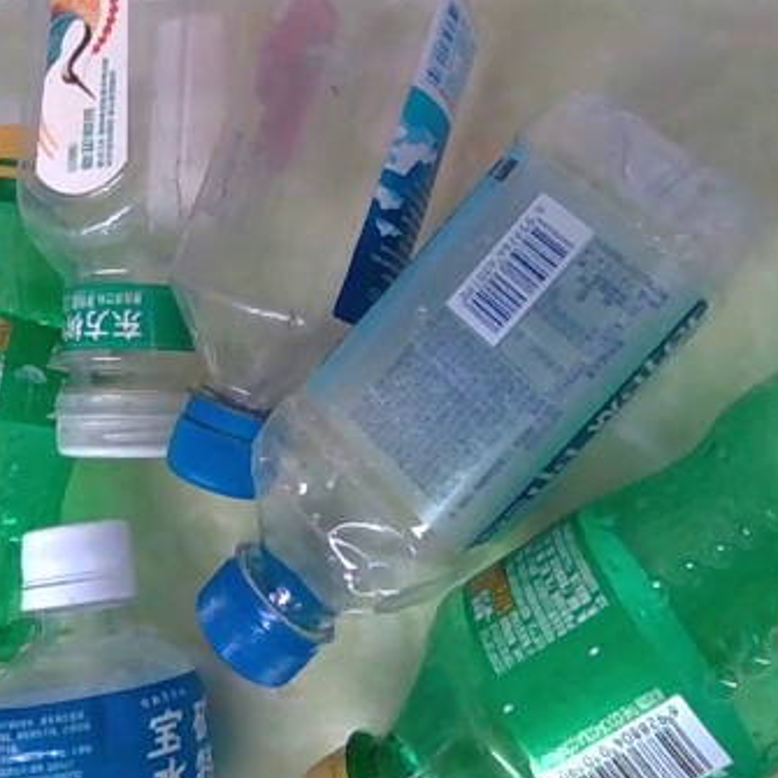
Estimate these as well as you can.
Splitting the photo into two halves along a vertical line through the gripper, is the white cap @ (77, 565) missing from the right or left part?
Options: left | right

right

If the image were rotated 180 degrees in its own plane, which side of the white cap @ (77, 565) would the white barcode label @ (535, 251) be on, left or right?
Options: right | left

left

If this image loads line by line from the bottom up, which of the white barcode label @ (535, 251) or the white cap @ (77, 565) appears on screen first?
Options: the white cap | the white barcode label

the white cap

